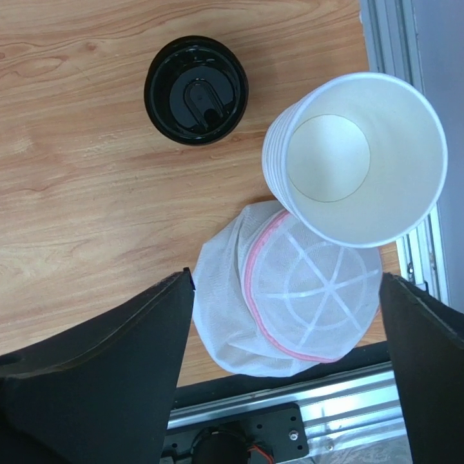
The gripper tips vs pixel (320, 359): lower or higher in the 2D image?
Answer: higher
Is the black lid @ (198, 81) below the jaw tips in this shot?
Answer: no
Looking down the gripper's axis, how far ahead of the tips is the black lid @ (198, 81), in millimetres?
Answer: 257 millimetres
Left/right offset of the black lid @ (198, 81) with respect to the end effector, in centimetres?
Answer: left: 8.1 centimetres
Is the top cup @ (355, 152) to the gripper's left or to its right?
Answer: right
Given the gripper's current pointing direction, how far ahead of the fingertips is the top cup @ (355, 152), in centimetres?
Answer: 15.1 centimetres
